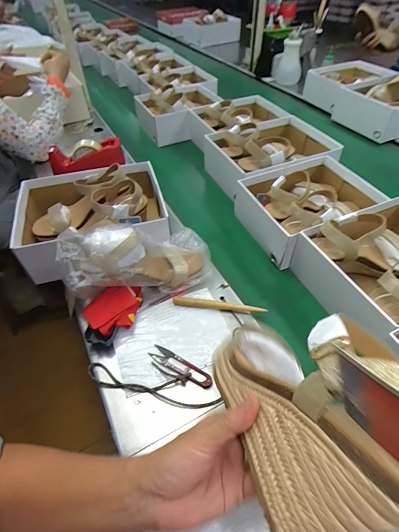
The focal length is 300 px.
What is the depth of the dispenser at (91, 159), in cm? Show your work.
Endpoints: (48, 161), (122, 150)
True size ≈ 21.1 cm
Size in the image = sqrt((122 - 48)^2 + (161 - 150)^2) = 75 px
Distance = focal length * true size / size in the image = 300 * 21.1 / 75 = 84.4 cm
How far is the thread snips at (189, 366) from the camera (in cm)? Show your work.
Endpoints: (150, 353), (208, 388)
True size ≈ 11.5 cm
Size in the image = sqrt((208 - 150)^2 + (388 - 353)^2) = 68 px
Distance = focal length * true size / size in the image = 300 * 11.5 / 68 = 50.7 cm
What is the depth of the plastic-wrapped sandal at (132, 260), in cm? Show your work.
Endpoints: (56, 261), (209, 249)
True size ≈ 29.3 cm
Size in the image = sqrt((209 - 56)^2 + (261 - 249)^2) = 153 px
Distance = focal length * true size / size in the image = 300 * 29.3 / 153 = 57.5 cm
